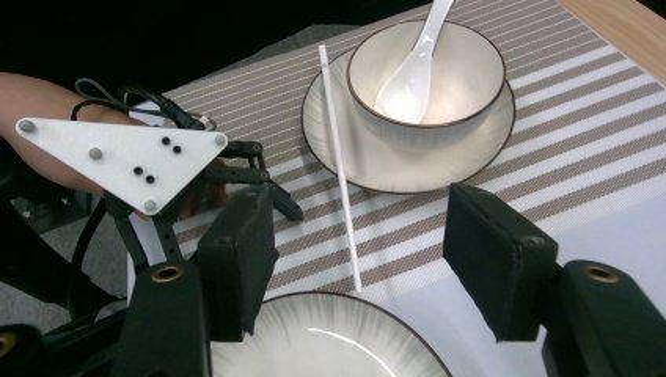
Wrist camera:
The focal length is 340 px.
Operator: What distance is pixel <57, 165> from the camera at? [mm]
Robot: Somewhere near 234 millimeters.
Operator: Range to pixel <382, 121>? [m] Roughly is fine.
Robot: I'd say 0.24 meters.
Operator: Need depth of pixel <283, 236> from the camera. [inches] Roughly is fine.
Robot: About 11 inches from the camera.
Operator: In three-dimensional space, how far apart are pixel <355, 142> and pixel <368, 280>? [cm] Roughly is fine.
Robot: About 13 centimeters apart.
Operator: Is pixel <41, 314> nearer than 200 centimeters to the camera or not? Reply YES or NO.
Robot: YES
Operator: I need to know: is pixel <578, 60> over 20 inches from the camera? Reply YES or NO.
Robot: NO
